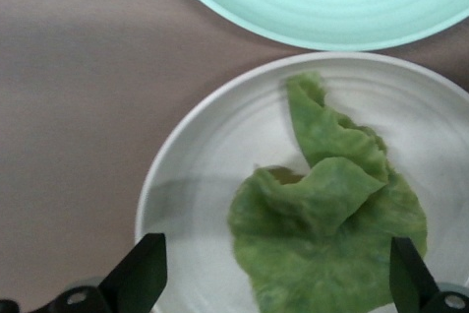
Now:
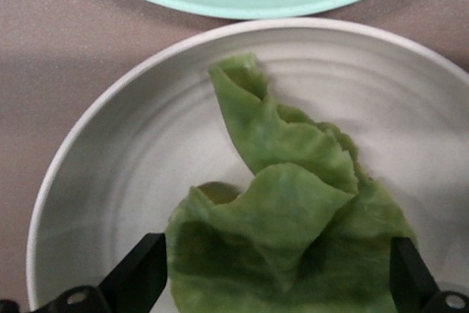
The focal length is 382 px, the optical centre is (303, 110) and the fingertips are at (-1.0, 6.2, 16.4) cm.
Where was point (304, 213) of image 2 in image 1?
[348, 194]
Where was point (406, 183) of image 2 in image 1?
[421, 177]
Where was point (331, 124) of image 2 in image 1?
[369, 128]
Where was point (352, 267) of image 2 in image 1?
[375, 236]
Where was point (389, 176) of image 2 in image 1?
[409, 171]
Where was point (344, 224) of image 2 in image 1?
[373, 204]
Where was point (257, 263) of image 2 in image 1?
[304, 228]
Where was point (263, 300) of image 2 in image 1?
[304, 257]
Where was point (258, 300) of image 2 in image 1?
[299, 257]
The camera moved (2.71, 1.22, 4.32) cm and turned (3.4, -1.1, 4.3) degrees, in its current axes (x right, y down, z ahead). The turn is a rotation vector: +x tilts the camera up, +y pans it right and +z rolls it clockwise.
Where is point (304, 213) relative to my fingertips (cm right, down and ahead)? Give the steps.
In image 1: (348, 194)
Lens distortion: small
Without the rotation = (348, 194) rotated by (-3.4, 1.1, -4.3) degrees = (363, 214)
Parallax in x = 363 - 304 = 59 px
Pixels from centre = 363 - 303 = 60 px
Depth = (focal length * move right - pixels from centre * move ahead) / parallax = (382 * 2.71 - 60 * 4.32) / 59 = (1035.22 - 259.2) / 59 = 776.02 / 59 = 13.2 cm
Right of the camera = (x - centre x) * depth / focal length = (304 - 303) * 13.2 / 382 = 0.0 cm
Down from the camera = (y - centre y) * depth / focal length = (213 - 110) * 13.2 / 382 = 3.6 cm
Offset = (right, down, depth) - fingertips = (0.0, 3.6, 13.2) - (-1.0, 6.2, 16.4) = (1.0, -2.6, -3.2) cm
Would the fingertips close on that exact spot? no
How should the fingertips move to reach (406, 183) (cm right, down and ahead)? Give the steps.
In image 1: (421, 177)
Lens distortion: small
Without the rotation = (421, 177) rotated by (-3.4, 1.1, -4.3) degrees = (436, 192)
Parallax in x = 436 - 406 = 30 px
Pixels from centre = 436 - 303 = 133 px
Depth = (focal length * move right - pixels from centre * move ahead) / parallax = (382 * 2.71 - 133 * 4.32) / 30 = (1035.22 - 574.56) / 30 = 460.66 / 30 = 15.4 cm
Right of the camera = (x - centre x) * depth / focal length = (406 - 303) * 15.4 / 382 = 4.2 cm
Down from the camera = (y - centre y) * depth / focal length = (183 - 110) * 15.4 / 382 = 2.9 cm
Offset = (right, down, depth) - fingertips = (4.2, 2.9, 15.4) - (-1.0, 6.2, 16.4) = (5.2, -3.3, -1.0) cm
Would the fingertips close on that exact spot? no
